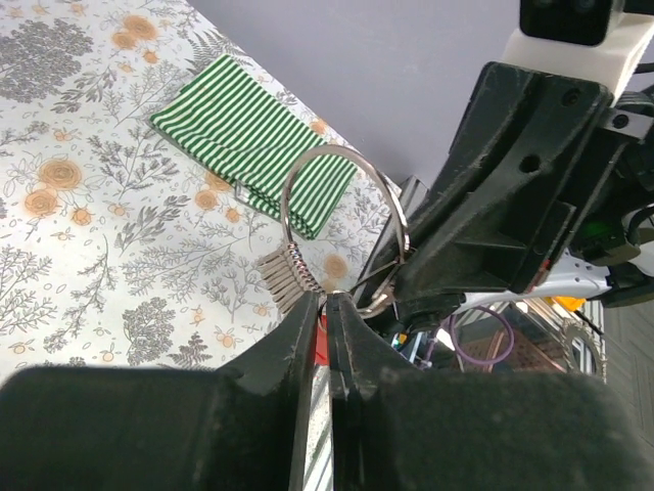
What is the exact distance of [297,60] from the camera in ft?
2.288

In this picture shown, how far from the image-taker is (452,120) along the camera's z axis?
0.672 meters

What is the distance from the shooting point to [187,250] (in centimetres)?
47.4

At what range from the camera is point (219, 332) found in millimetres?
454

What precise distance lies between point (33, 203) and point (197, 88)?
0.263m

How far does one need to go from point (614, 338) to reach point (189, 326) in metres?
3.130

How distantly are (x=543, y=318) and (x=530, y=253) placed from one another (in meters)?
0.710

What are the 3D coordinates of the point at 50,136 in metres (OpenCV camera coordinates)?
(-0.316, -0.129, 0.444)

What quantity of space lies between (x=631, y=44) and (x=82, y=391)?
0.753 ft

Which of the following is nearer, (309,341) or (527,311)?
(309,341)

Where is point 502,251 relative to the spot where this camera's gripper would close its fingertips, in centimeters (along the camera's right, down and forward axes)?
(8.9, -1.8, 4.7)

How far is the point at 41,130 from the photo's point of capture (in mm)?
442

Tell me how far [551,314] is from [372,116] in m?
0.548

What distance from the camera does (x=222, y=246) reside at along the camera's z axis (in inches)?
19.67

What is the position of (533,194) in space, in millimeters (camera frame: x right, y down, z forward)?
(95, -26, 184)

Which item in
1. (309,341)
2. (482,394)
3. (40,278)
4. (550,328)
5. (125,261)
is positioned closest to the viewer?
(482,394)

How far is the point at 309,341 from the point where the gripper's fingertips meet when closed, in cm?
4.9

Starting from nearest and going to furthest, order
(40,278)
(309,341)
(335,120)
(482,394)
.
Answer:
(482,394) < (309,341) < (40,278) < (335,120)

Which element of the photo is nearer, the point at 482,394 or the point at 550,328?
the point at 482,394

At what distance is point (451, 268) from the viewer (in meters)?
0.178

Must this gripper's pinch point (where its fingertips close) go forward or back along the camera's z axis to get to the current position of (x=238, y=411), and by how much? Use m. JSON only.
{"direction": "back", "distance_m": 0.109}

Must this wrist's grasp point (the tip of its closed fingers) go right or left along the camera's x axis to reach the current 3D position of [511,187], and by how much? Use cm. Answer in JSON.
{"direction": "right", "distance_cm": 8.0}

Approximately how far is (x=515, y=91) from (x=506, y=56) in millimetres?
39

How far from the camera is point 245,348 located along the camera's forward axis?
46.2 cm

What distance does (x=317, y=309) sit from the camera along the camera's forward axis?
128mm

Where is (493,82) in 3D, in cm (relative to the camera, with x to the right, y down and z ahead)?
(7.7, -7.9, 18.6)

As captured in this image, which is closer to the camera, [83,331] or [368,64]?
[83,331]
